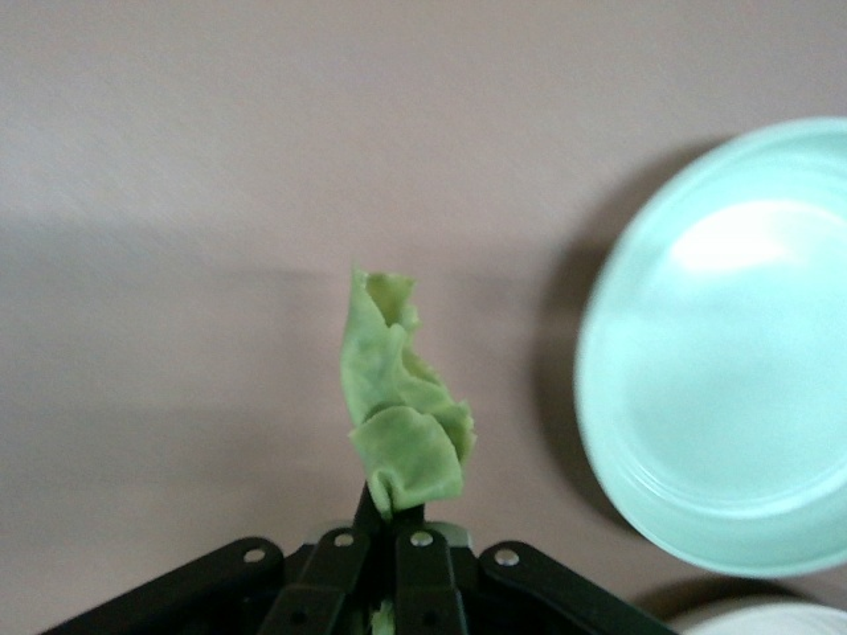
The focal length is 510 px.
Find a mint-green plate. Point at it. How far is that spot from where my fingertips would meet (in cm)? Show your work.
Where the fingertips would meet: at (395, 517), depth ≈ 16.4 cm
Mint-green plate: at (712, 347), depth ≈ 22.7 cm
Forward = object depth − fingertip depth = 22.7 − 16.4 = 6.3 cm
Right of the fingertips ≈ 13.7 cm
Down from the fingertips ≈ -5.2 cm
Total distance = √(forward² + right² + down²) = √(6.3² + 13.7² + (-5.2)²) = 16.0 cm
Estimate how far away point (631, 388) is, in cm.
22.3
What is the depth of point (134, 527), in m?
0.223
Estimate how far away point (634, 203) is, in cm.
22.0
